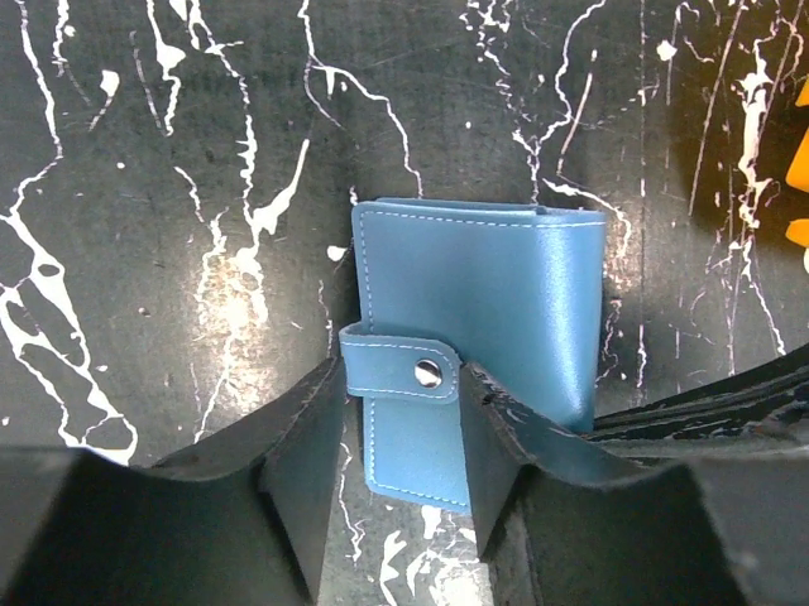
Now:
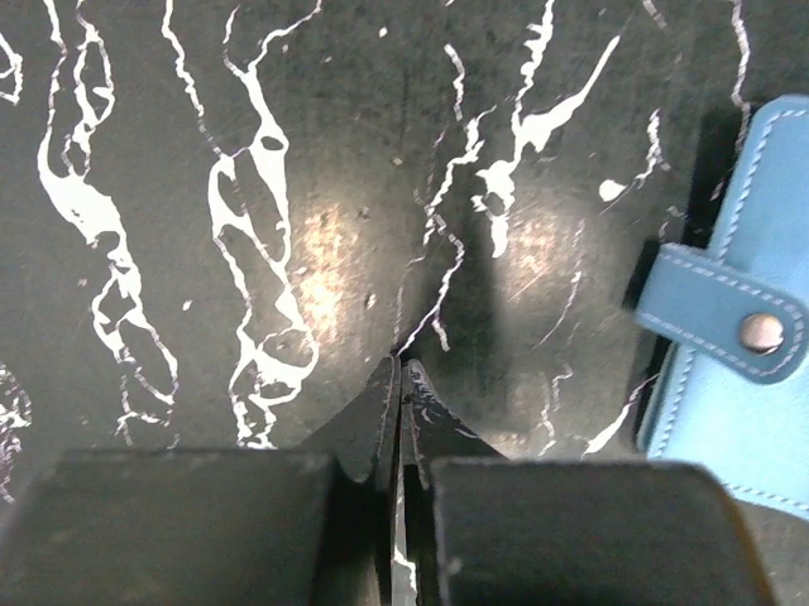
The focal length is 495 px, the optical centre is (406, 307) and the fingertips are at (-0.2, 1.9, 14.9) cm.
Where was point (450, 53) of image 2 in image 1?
[181, 172]
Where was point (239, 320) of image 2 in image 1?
[58, 421]
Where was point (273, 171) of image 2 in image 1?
[56, 292]
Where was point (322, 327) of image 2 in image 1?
[134, 410]
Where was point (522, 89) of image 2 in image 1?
[245, 189]
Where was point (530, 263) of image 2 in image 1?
[290, 321]
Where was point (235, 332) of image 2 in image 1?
[58, 433]
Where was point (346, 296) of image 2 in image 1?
[148, 379]
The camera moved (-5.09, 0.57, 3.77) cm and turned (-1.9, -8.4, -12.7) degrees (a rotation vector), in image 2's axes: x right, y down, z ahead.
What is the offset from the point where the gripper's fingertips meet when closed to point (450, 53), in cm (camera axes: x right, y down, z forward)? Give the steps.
In image 1: (181, 172)
Lens distortion: small
With the camera's turn undone = (181, 172) rotated by (1.9, 8.4, 12.7) degrees = (296, 125)
Shift in x = 296 − 450 = -154 px
Pixels from centre = 296 − 406 = -110 px
Depth = (focal length × move right − pixels from centre × move ahead) ÷ shift = (495 × (-5.09) − (-110) × 3.77) ÷ (-154) = (-2519.55 − (-414.7)) ÷ (-154) = -2104.85 ÷ (-154) = 13.7 cm
Right of the camera = (x − centre x) × depth ÷ focal length = (450 − 406) × 13.7 ÷ 495 = 1.2 cm
Down from the camera = (y − centre y) × depth ÷ focal length = (53 − 307) × 13.7 ÷ 495 = -7.0 cm
From the fingertips = (right, down, depth) − fingertips = (1.2, -7.0, 13.7) − (-0.2, 1.9, 14.9) = (1.4, -8.9, -1.2) cm
Between the fingers? no
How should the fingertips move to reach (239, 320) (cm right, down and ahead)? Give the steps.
In image 1: (58, 421)
Lens distortion: small
With the camera's turn undone = (58, 421) rotated by (1.9, 8.4, 12.7) degrees = (145, 331)
Shift in x = 145 − 239 = -94 px
Pixels from centre = 145 − 406 = -261 px
Depth = (focal length × move right − pixels from centre × move ahead) ÷ shift = (495 × (-5.09) − (-261) × 3.77) ÷ (-94) = (-2519.55 − (-983.97)) ÷ (-94) = -1535.58 ÷ (-94) = 16.3 cm
Right of the camera = (x − centre x) × depth ÷ focal length = (239 − 406) × 16.3 ÷ 495 = -5.5 cm
Down from the camera = (y − centre y) × depth ÷ focal length = (320 − 307) × 16.3 ÷ 495 = 0.4 cm
From the fingertips = (right, down, depth) − fingertips = (-5.5, 0.4, 16.3) − (-0.2, 1.9, 14.9) = (-5.3, -1.5, 1.4) cm
Between the fingers? no
